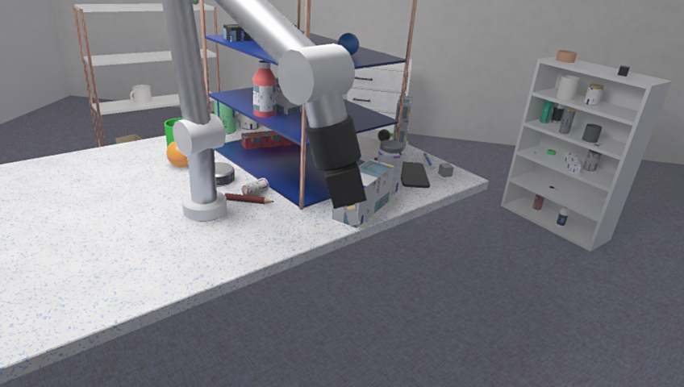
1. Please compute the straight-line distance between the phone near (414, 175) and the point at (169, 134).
approx. 0.70 meters
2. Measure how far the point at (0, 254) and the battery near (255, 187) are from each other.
approx. 0.53 meters
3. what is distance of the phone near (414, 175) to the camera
approx. 1.34 meters
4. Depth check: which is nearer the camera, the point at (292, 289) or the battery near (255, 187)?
the battery near (255, 187)
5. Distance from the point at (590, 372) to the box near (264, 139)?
approx. 1.49 meters
